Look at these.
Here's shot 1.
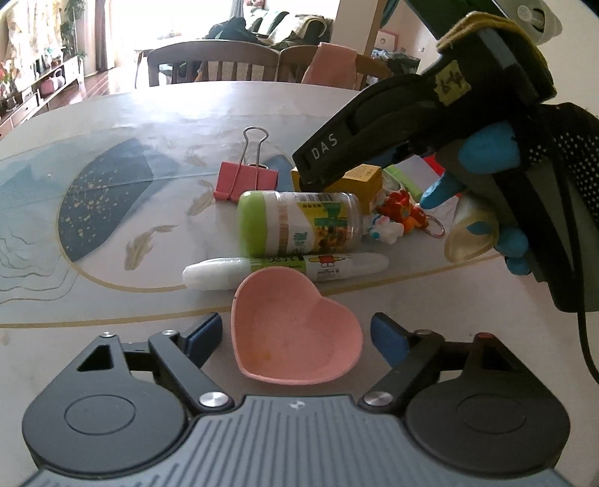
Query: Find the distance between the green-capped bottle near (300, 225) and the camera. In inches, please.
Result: 7
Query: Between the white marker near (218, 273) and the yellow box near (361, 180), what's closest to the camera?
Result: white marker
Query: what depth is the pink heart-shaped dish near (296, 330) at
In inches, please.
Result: 6
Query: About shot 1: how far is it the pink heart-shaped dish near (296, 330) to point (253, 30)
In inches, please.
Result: 136
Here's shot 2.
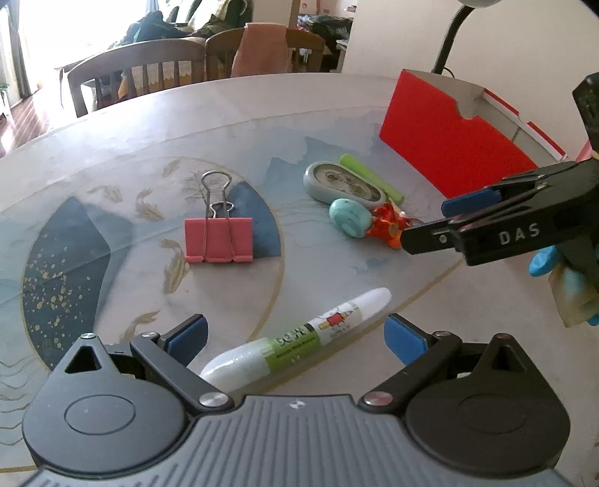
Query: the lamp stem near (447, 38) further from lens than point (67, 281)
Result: Yep.
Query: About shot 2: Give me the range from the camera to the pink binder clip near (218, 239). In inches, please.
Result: 8
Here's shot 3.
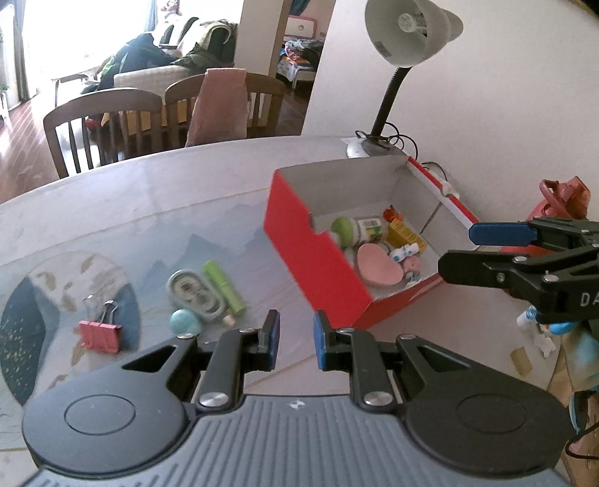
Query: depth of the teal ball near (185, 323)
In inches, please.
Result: 11
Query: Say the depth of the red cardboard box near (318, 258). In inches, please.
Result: 12
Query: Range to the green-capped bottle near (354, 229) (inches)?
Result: 15
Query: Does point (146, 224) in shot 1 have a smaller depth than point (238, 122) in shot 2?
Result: Yep.
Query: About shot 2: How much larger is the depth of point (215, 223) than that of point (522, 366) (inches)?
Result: 5
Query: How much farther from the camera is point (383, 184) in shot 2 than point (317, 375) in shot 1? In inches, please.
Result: 5
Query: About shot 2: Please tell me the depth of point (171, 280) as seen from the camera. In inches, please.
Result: 7
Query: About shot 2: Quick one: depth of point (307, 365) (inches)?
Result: 7
